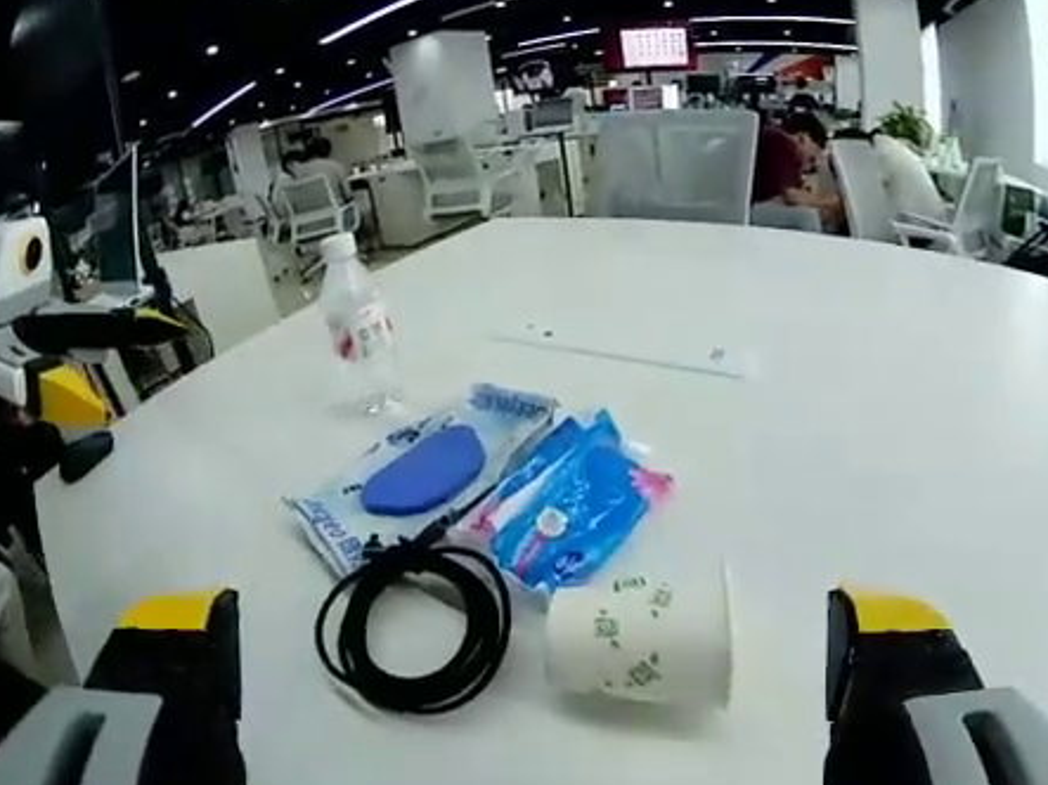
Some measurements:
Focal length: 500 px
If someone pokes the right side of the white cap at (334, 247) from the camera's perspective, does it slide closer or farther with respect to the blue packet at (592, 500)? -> farther
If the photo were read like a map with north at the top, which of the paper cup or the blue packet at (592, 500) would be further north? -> the blue packet
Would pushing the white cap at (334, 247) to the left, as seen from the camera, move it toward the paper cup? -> no
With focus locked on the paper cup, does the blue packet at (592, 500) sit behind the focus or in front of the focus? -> behind the focus
